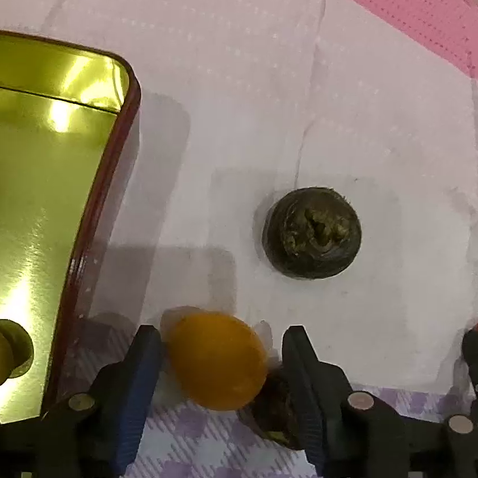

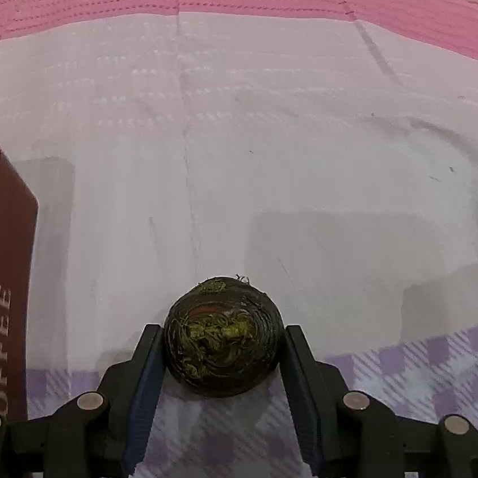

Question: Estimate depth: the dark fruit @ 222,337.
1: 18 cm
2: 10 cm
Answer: 2

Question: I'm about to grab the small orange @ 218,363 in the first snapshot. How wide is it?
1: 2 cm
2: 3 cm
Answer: 2

